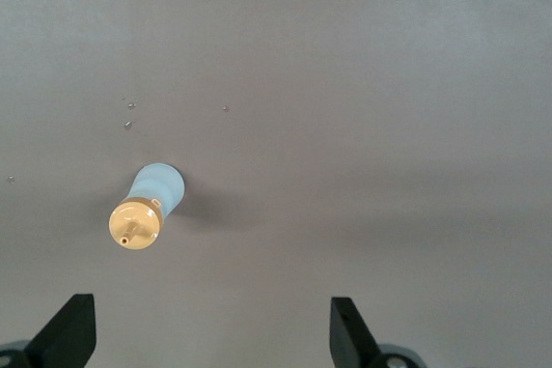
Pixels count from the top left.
State the distance between the gripper fingertips and the sauce @ (145, 210). Roughly is fine.
Answer: 27 cm.
